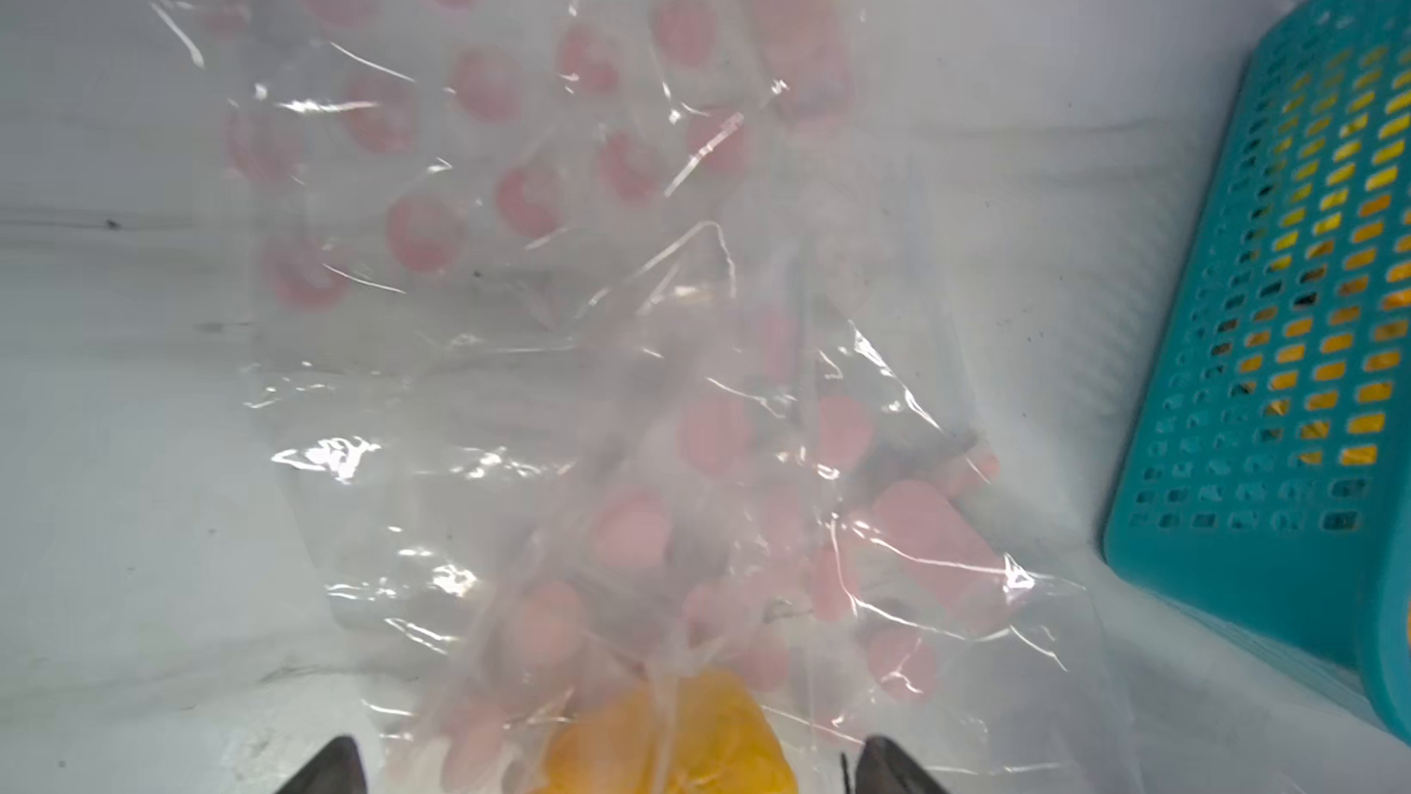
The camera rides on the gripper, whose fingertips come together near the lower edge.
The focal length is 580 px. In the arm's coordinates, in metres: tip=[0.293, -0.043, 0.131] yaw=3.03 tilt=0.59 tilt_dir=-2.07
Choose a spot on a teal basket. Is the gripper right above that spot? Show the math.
Teal basket: at (1284, 480)
Spot straight below the gripper: (544, 618)
Offset right in the image ~ 0.249 m
Offset up in the image ~ 0.044 m
Image right, in the arm's axes = (cos(yaw), sin(yaw)) = (cos(3.03), sin(3.03)) = (-0.994, 0.111)
Image up, in the arm's axes = (-sin(yaw), cos(yaw)) = (-0.111, -0.994)
Move = offset right * image right + offset up * image up = 0.249 * (-0.994, 0.111) + 0.044 * (-0.111, -0.994) = (-0.252, -0.016) m
Target = tip + move = (0.293, -0.043) + (-0.252, -0.016) = (0.041, -0.059) m
Length of the move = sqrt((-0.252)**2 + (-0.016)**2) = 0.253 m
Lined up (within 0.02 m)? 0.253 >= 0.02, so no
